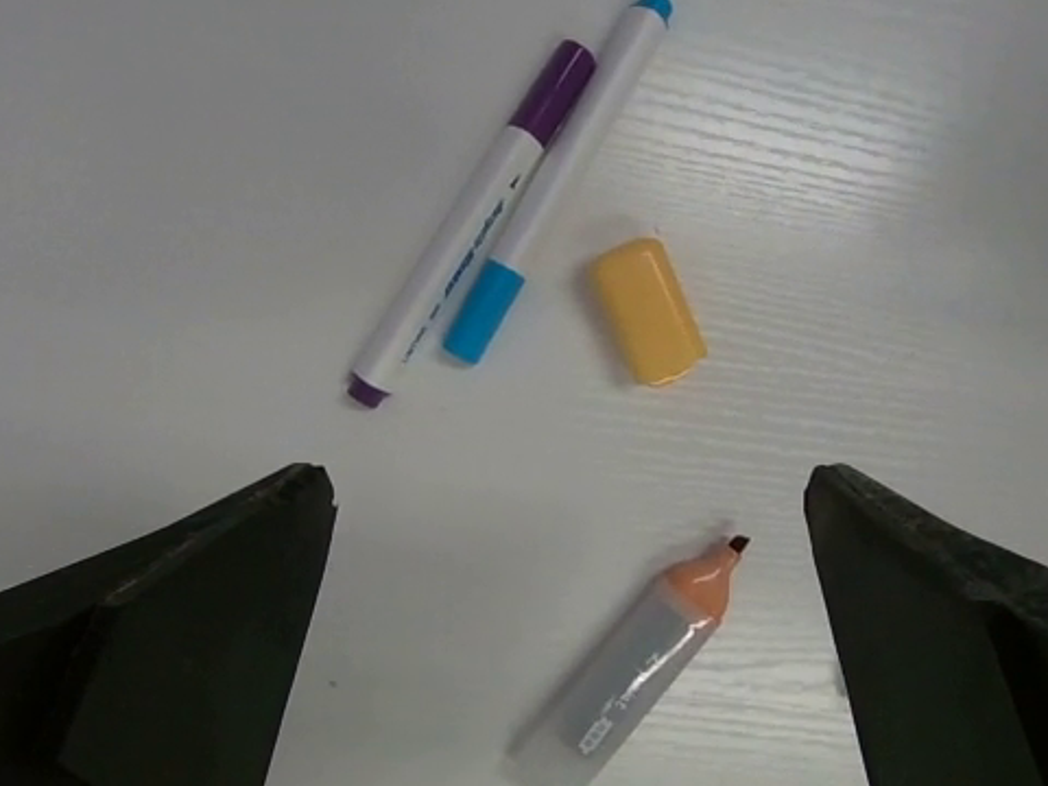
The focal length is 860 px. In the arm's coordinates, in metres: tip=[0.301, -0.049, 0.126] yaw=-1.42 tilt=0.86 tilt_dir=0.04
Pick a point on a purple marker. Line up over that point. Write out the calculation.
Purple marker: pixel (494, 188)
Going straight down, the gripper lands at: (533, 428)
Offset right in the image ~ -0.011 m
Offset up in the image ~ 0.069 m
Image right, in the arm's axes = (cos(yaw), sin(yaw)) = (cos(-1.42), sin(-1.42)) = (0.150, -0.989)
Image up, in the arm's axes = (-sin(yaw), cos(yaw)) = (0.989, 0.150)
Move = offset right * image right + offset up * image up = -0.011 * (0.150, -0.989) + 0.069 * (0.989, 0.150) = (0.067, 0.021) m
Target = tip + move = (0.301, -0.049) + (0.067, 0.021) = (0.368, -0.028) m
Distance to move = sqrt(0.067**2 + 0.021**2) = 0.070 m
Lined up to begin with (within 0.02 m)? 0.070 >= 0.02, so no
